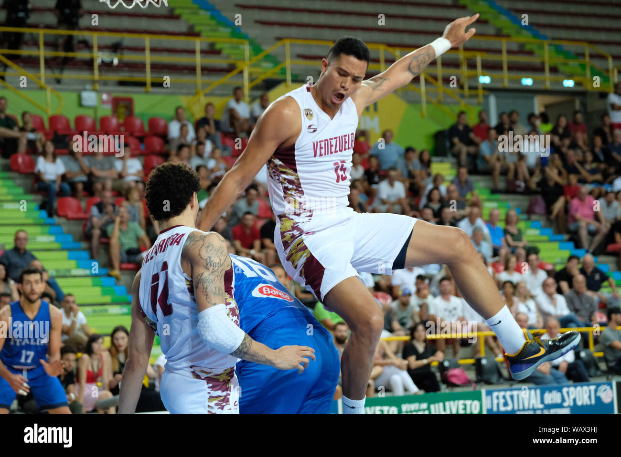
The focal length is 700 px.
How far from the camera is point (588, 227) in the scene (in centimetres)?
1162

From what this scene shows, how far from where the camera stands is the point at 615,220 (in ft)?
37.5

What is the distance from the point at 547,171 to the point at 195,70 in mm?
6507

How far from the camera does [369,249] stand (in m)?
3.55

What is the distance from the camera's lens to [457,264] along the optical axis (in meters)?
3.56

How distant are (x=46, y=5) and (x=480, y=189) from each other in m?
8.06

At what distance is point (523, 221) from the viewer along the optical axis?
1222 centimetres

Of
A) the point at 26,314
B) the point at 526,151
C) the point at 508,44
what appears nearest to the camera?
the point at 26,314

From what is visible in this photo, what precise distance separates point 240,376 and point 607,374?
716 centimetres

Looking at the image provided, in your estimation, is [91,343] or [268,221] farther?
[268,221]

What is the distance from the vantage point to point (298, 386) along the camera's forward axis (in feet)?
9.76

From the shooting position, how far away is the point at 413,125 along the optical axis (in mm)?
13469

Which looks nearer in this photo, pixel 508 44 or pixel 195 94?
pixel 195 94

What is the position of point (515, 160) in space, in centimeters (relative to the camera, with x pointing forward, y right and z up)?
(1255, 366, 123)

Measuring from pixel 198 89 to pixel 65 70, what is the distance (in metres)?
2.32

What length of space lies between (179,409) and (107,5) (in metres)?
10.5

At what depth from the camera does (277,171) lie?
3596 millimetres

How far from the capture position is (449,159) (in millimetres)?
12969

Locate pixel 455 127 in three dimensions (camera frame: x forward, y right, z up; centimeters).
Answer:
(1262, 260, 183)

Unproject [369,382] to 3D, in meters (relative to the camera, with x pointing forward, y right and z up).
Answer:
(7.38, 0.63, -1.63)

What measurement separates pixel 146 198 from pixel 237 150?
303 inches

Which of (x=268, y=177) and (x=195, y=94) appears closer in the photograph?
(x=268, y=177)

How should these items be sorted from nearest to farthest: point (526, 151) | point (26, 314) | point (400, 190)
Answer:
point (26, 314) → point (400, 190) → point (526, 151)
